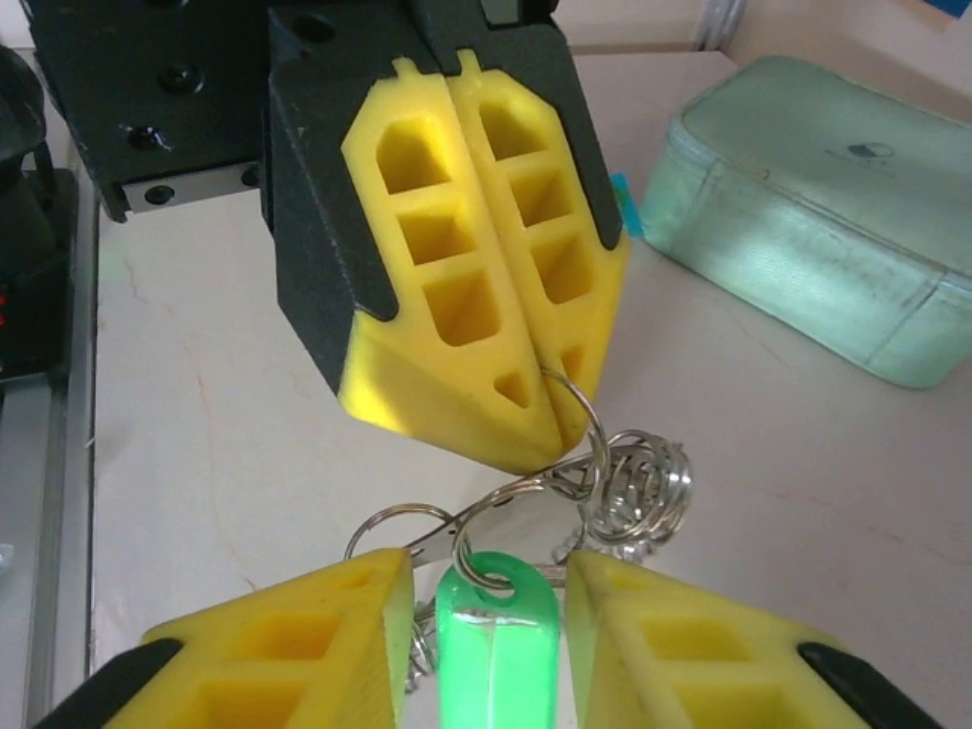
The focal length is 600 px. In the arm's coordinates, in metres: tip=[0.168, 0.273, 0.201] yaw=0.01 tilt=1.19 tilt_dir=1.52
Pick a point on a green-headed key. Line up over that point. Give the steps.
Green-headed key: pixel (497, 644)
Where the gripper would land: (478, 611)
Gap right in the picture ≈ 0.004 m
Gap up in the picture ≈ -0.004 m
Picture right, in the arm's axes = (cos(yaw), sin(yaw)) = (cos(0.01), sin(0.01)) = (1.000, 0.010)
Picture up, in the arm's axes = (-sin(yaw), cos(yaw)) = (-0.010, 1.000)
Move = gap right × picture right + gap up × picture up = 0.004 × (1.000, 0.010) + (-0.004) × (-0.010, 1.000) = (0.004, -0.004) m
Goal = tip + move = (0.168, 0.273) + (0.004, -0.004) = (0.172, 0.269) m
Length of the move = √(0.004² + (-0.004)²) = 0.006 m
Lined up to begin with (within 0.02 m)? 0.006 < 0.02, so yes
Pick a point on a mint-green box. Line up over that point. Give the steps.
Mint-green box: pixel (819, 211)
Where the gripper would land: (478, 611)
Gap right in the picture ≈ 0.227 m
Gap up in the picture ≈ 0.287 m
Picture right, in the arm's axes = (cos(yaw), sin(yaw)) = (cos(0.01), sin(0.01)) = (1.000, 0.010)
Picture up, in the arm's axes = (-sin(yaw), cos(yaw)) = (-0.010, 1.000)
Move = gap right × picture right + gap up × picture up = 0.227 × (1.000, 0.010) + 0.287 × (-0.010, 1.000) = (0.224, 0.289) m
Goal = tip + move = (0.168, 0.273) + (0.224, 0.289) = (0.392, 0.562) m
Length of the move = √(0.224² + 0.289²) = 0.366 m
Lined up to begin with (within 0.02 m)? 0.366 ≥ 0.02, so no
